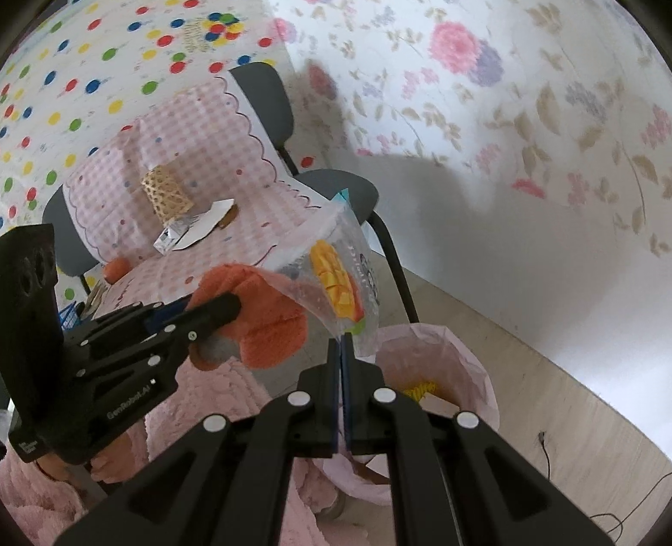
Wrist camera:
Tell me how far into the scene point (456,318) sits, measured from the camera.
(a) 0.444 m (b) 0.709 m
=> (b)
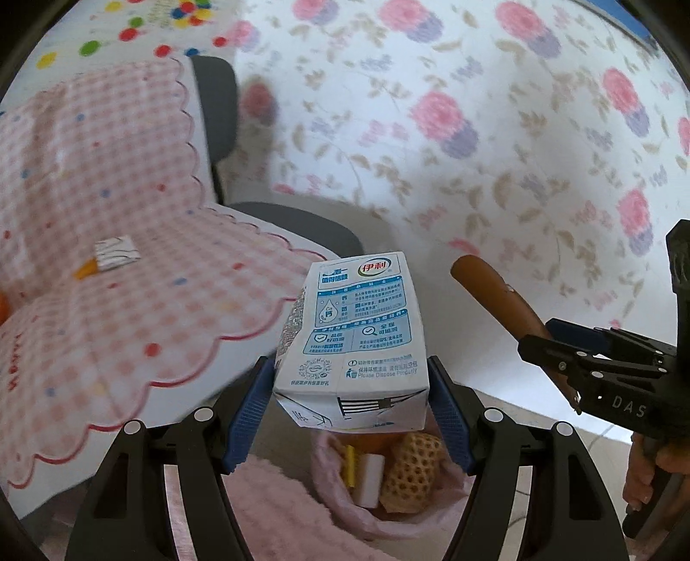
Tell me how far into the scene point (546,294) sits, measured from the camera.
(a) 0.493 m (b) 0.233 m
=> (a)
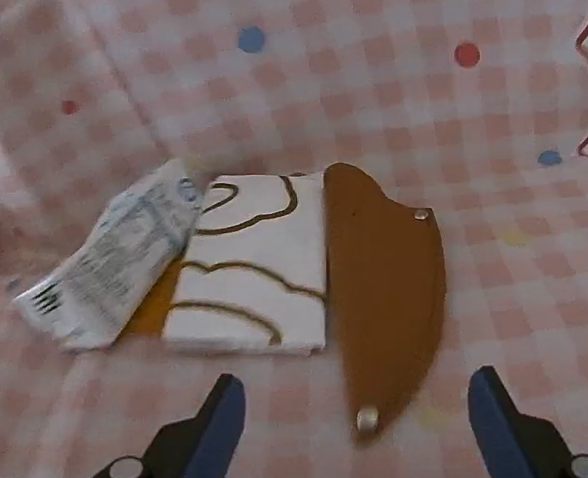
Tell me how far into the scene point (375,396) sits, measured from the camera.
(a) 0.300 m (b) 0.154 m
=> (b)
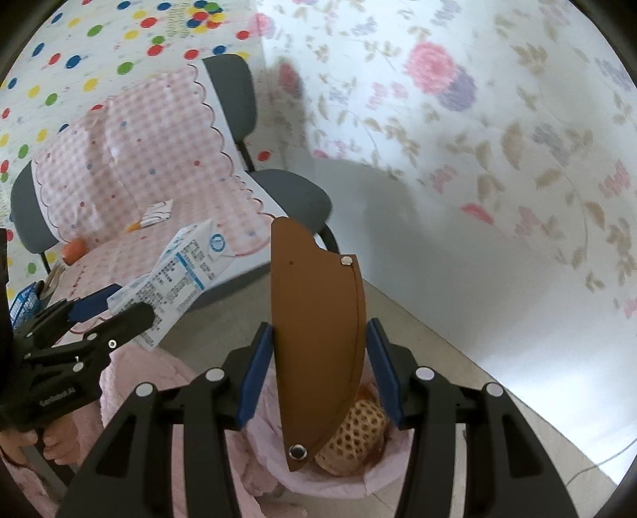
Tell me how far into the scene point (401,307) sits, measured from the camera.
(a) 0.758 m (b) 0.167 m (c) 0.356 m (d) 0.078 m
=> (a)
